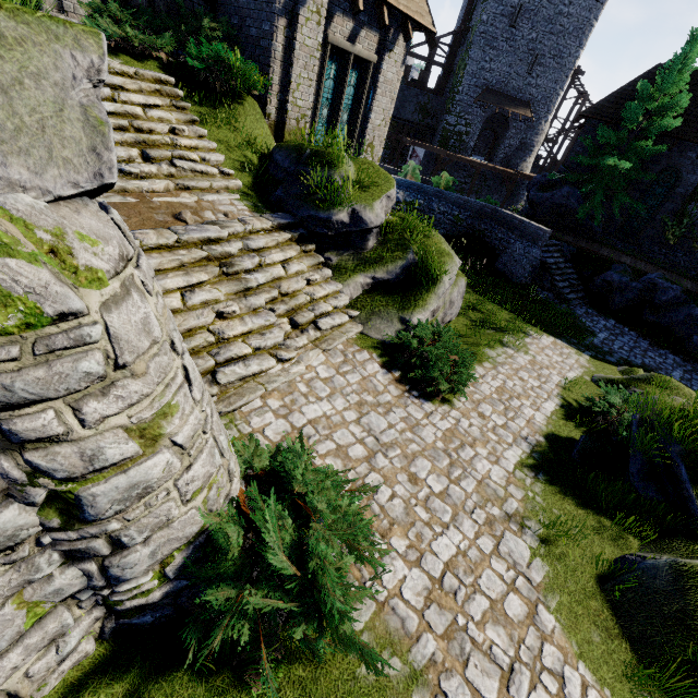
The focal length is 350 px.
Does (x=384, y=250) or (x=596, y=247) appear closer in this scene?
(x=384, y=250)

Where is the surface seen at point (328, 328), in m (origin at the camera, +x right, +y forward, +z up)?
(-0.43, 7.41, 0.43)

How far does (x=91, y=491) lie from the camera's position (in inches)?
87.2

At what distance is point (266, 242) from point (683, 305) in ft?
61.2

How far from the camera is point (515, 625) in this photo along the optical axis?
4129 mm

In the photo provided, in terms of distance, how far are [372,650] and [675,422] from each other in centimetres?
685

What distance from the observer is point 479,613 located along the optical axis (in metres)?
4.12

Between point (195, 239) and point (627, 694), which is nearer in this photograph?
point (627, 694)

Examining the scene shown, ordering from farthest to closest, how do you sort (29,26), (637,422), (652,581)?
(637,422) > (652,581) > (29,26)

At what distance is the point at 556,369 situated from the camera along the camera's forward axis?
424 inches

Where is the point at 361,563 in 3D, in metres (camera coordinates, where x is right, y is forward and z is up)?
(0.12, 3.40, -2.09)

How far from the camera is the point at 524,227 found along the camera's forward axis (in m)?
17.4

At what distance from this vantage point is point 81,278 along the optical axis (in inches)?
72.7

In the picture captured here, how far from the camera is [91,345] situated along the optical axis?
6.40ft

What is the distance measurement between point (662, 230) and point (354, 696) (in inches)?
1065

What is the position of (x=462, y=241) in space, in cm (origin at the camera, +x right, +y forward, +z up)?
(614, 1881, 579)

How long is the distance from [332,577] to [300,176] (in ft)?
27.6

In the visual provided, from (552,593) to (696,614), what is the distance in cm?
166

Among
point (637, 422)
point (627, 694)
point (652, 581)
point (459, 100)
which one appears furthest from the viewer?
point (459, 100)

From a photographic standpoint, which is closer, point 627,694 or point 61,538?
point 61,538

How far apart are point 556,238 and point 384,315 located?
15860mm

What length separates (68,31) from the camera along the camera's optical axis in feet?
6.11

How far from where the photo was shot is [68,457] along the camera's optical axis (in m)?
2.04
